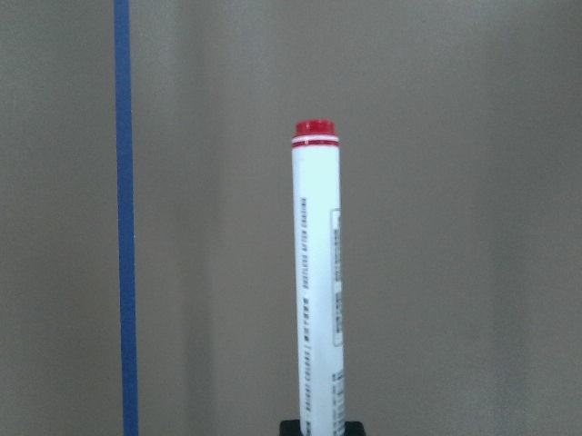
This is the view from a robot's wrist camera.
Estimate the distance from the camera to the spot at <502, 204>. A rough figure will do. 27 cm
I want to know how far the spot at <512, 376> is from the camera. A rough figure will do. 27 cm
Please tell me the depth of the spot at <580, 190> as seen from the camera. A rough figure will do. 27 cm
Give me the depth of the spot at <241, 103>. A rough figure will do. 27 cm
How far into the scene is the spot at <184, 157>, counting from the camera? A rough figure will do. 27 cm
